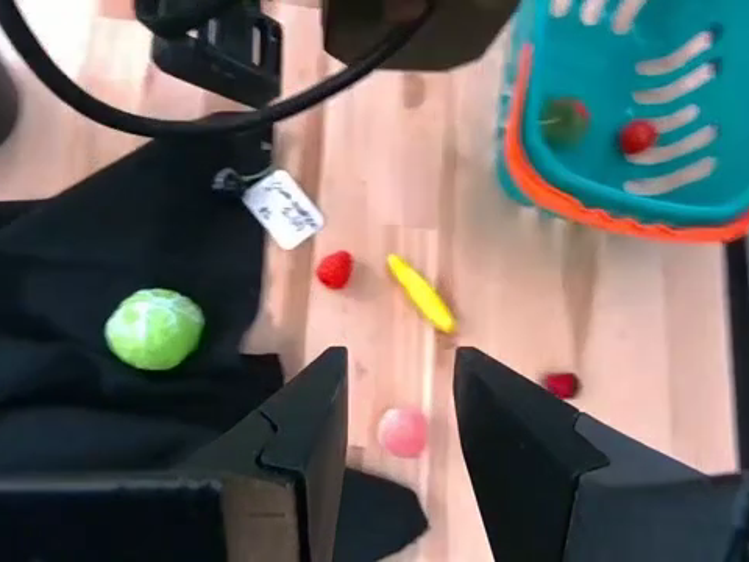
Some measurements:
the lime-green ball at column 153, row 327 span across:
50 mm
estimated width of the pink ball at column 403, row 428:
31 mm
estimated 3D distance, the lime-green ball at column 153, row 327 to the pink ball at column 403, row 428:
165 mm
